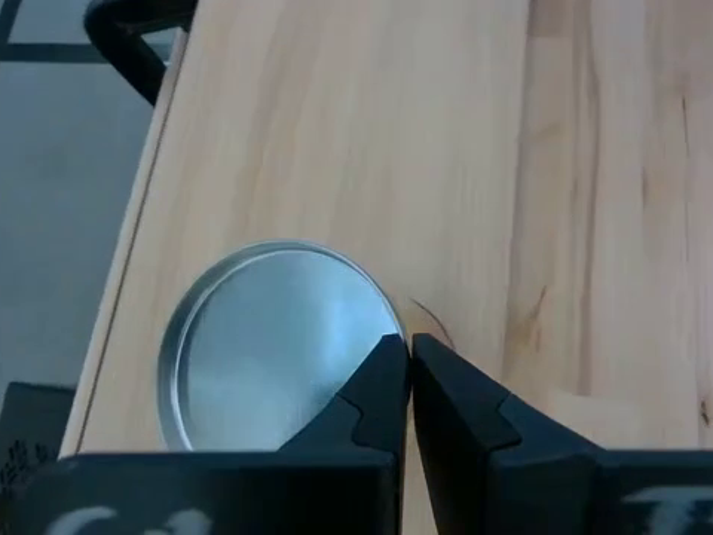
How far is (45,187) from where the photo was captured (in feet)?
4.46

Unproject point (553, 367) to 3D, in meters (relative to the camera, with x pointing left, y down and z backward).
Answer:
(-0.101, 0.052, -0.245)

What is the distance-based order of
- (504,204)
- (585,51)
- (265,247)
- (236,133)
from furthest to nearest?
(585,51) → (236,133) → (504,204) → (265,247)

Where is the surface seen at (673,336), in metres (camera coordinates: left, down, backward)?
(-0.159, 0.035, -0.237)

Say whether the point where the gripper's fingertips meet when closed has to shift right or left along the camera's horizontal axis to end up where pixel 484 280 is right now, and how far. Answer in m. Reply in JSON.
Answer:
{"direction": "right", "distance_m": 0.047}

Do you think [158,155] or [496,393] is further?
[158,155]

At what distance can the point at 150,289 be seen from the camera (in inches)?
9.79

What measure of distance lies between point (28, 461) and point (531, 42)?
2.297 ft

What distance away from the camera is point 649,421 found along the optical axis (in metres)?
0.23

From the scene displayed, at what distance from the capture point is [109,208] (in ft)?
4.25

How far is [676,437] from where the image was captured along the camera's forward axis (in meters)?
0.23

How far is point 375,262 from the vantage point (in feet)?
0.76

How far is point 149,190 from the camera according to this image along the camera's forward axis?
26.5 centimetres

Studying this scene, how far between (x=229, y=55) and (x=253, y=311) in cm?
19.9

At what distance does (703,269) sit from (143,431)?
290mm

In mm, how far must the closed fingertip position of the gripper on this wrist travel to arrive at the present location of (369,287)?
26

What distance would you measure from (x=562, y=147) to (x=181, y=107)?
0.22 m

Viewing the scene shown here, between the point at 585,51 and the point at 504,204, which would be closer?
the point at 504,204

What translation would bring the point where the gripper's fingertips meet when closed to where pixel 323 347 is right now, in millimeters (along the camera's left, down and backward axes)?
(20, 1, -19)

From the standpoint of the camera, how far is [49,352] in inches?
47.95

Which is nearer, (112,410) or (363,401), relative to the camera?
(363,401)

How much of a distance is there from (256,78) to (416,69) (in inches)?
3.50

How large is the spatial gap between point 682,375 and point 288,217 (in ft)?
0.69

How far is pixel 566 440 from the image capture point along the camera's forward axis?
6.1 centimetres

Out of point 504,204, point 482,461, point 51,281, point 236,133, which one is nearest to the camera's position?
point 482,461

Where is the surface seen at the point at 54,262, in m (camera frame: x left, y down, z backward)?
(0.808, -0.013, -1.286)

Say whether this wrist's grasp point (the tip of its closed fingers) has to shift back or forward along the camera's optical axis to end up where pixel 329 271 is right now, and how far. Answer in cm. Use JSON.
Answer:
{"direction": "forward", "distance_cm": 2.3}
